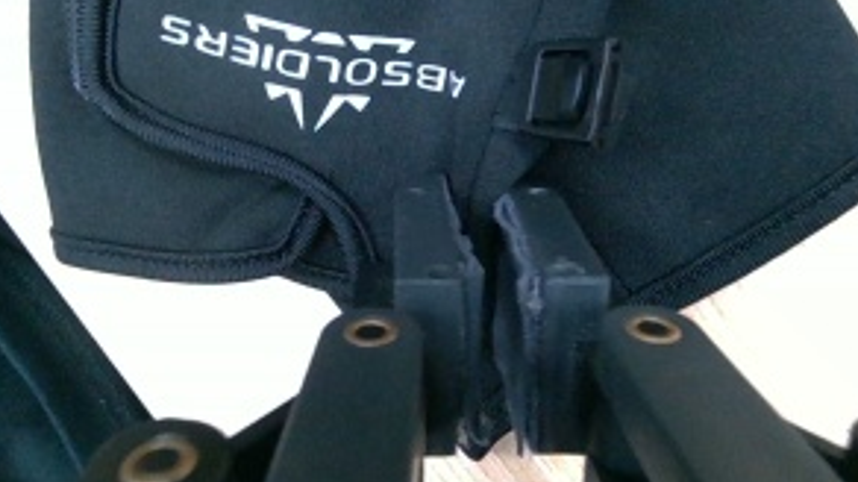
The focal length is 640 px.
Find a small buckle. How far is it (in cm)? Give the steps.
Location: (574, 80)
Endpoints: (566, 140), (583, 39)
Span in the image = √((583 - 566)² + (140 - 39)²) = 102 px
True span ≈ 1.3 cm
Distance from the camera = focal length × true span / span in the image = 640 × 1.3 / 102 = 8.2 cm
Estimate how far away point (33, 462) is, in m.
0.162
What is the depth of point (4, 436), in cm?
16.2
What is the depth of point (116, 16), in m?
0.084
